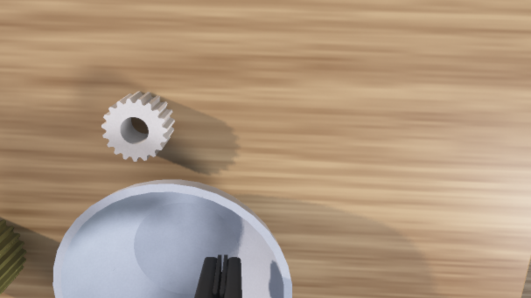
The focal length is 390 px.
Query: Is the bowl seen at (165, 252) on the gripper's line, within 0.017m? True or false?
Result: False
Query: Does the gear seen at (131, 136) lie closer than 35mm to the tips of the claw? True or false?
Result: False
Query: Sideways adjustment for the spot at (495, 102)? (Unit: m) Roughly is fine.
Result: right by 0.11
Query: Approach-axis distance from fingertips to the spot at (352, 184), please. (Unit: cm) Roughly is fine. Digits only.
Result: 3
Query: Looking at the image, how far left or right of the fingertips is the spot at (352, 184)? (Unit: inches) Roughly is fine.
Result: right by 2
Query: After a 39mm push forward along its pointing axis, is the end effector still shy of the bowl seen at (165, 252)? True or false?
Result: False
